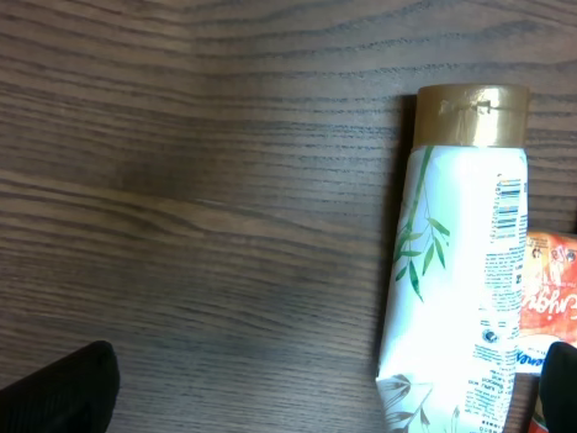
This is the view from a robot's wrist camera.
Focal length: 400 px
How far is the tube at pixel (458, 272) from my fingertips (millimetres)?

100

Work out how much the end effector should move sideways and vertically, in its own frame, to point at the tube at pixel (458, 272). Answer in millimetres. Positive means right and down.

59, 24

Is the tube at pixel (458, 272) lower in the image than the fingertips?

no

